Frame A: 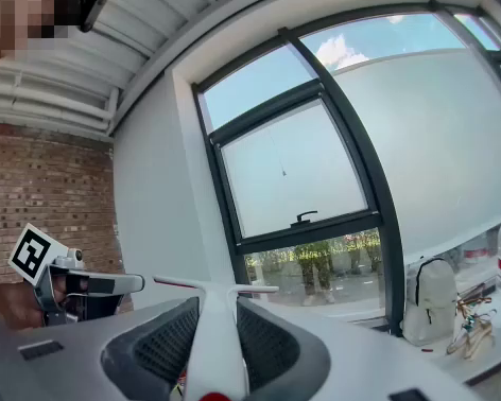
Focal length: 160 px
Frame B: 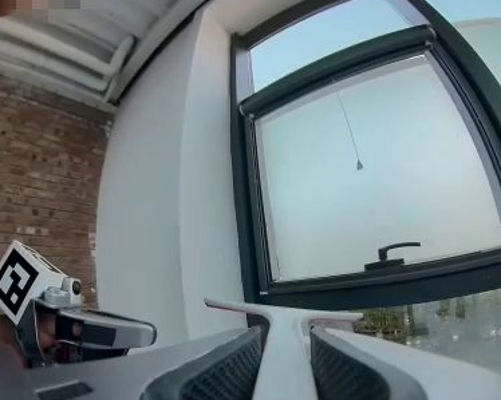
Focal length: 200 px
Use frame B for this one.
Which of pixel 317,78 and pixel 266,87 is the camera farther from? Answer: Pixel 266,87.
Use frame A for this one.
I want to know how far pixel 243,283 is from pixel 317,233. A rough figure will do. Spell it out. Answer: Five hundred eighty-one millimetres.
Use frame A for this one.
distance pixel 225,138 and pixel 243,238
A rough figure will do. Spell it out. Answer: Seven hundred thirty-five millimetres.
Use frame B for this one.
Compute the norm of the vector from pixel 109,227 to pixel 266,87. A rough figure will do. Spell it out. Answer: One thousand sixty-seven millimetres.
